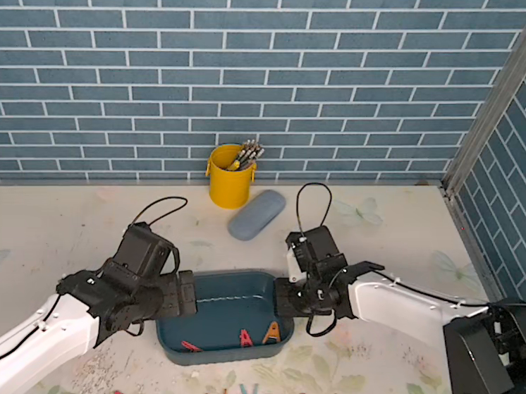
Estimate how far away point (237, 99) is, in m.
1.09
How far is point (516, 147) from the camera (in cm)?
104.2
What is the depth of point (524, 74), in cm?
101.7
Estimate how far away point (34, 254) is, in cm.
110.5
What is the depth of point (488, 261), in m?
1.15
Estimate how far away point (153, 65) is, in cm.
102.7
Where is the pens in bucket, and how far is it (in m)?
(251, 151), 1.059 m
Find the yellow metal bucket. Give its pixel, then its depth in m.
(230, 184), 1.142 m
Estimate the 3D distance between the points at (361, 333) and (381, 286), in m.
0.36
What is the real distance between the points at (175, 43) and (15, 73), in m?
0.33
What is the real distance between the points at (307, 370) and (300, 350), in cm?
3.7
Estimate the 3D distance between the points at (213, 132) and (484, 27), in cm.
55.7
